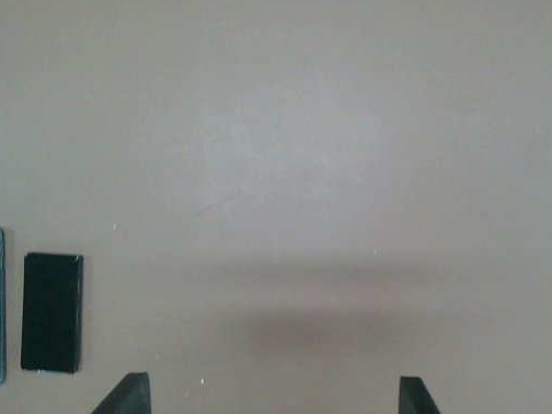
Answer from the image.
Query: What's your best estimate of how long the phone is?
(1) 0.157 meters
(2) 0.084 meters
(3) 0.045 meters
(4) 0.294 meters
Result: 1
Query: How wide is the phone from the gripper's point of view?
(1) 0.078 meters
(2) 0.147 meters
Result: 1
Query: What's the camera's distance to the phone?
(1) 0.550 meters
(2) 0.313 meters
(3) 0.966 meters
Result: 1
